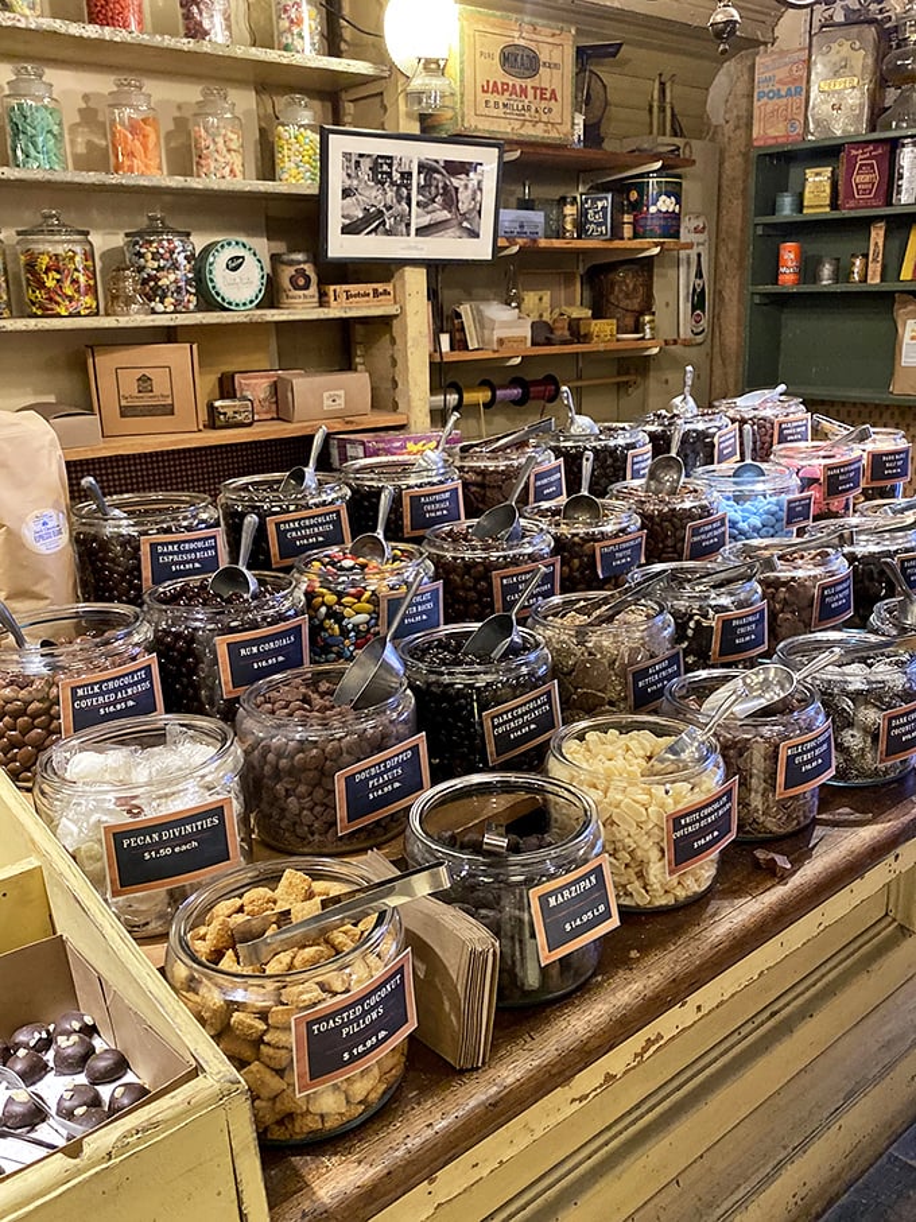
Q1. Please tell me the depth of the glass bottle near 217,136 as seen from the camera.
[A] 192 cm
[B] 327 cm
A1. B

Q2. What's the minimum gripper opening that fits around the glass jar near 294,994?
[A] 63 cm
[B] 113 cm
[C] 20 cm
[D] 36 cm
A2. C

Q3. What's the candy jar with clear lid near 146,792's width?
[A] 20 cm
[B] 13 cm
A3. A

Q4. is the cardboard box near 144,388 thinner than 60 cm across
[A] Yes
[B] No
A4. A

